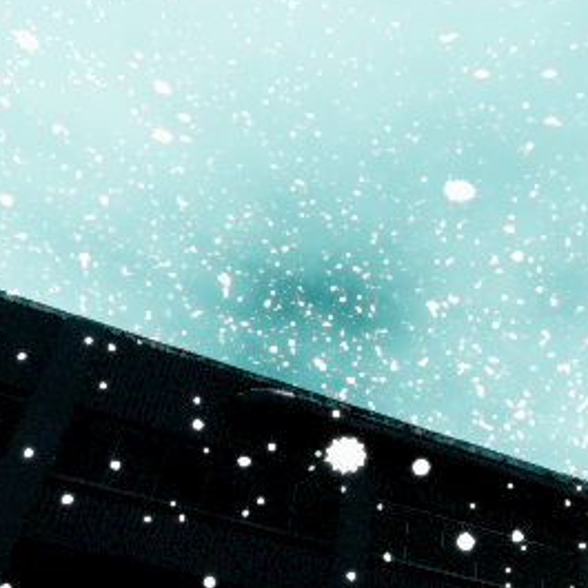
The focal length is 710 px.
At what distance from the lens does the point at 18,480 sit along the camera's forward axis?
17.0m

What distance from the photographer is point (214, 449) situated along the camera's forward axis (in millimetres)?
18982

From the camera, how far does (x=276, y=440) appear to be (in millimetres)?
19663

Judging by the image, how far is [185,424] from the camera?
19.1 m

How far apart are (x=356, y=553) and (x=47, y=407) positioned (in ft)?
27.5

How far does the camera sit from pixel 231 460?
1899cm

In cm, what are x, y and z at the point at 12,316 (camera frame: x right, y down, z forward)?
(-673, 65, 1932)

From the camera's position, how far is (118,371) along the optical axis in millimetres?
19371

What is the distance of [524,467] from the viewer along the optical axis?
20470 millimetres

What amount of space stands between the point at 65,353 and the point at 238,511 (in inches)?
229

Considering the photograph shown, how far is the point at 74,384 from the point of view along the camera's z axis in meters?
18.6

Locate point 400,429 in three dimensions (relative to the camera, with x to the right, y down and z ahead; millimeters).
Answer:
(3090, 3869, 19586)

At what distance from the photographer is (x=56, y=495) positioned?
1723 cm

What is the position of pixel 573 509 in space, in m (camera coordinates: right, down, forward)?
(8.59, 6.66, 20.27)
